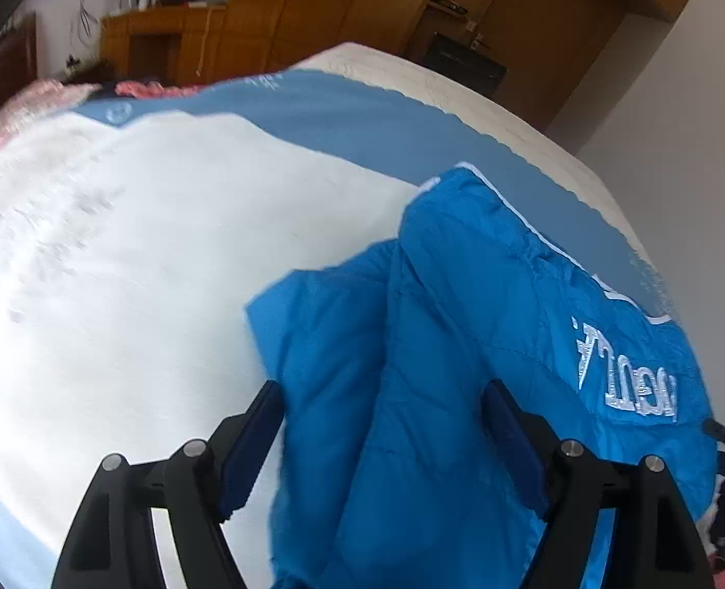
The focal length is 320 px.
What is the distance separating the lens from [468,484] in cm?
9.0

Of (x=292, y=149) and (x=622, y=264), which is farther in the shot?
(x=622, y=264)

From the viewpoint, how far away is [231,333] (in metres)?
0.163

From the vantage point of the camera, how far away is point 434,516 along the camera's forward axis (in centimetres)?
8.0

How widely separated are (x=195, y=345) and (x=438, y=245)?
0.138 m

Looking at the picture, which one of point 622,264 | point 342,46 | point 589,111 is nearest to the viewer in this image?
point 622,264

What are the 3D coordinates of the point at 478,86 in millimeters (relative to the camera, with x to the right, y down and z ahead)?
(606, -1141, 1361)

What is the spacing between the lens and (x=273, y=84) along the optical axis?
353 mm

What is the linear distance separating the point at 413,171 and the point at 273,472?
0.306 meters

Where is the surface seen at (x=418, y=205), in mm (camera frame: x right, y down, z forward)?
(31, -51, 172)

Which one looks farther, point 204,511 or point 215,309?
point 215,309

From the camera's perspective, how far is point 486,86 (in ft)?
4.440

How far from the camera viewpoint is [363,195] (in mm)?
266

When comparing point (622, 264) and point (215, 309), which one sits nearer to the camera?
point (215, 309)

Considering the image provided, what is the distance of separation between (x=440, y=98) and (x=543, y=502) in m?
0.719

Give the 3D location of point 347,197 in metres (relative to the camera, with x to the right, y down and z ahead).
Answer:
(-0.013, -0.081, 0.256)

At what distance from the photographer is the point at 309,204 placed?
237 millimetres

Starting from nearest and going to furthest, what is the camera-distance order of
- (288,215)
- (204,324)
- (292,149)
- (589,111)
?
(204,324) → (288,215) → (292,149) → (589,111)

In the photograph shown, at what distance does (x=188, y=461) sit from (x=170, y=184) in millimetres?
217

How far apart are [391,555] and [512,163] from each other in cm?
57.0

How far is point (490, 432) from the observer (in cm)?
10.0

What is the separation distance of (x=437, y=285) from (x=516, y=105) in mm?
2670

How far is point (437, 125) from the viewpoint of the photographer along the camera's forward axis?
0.444 metres
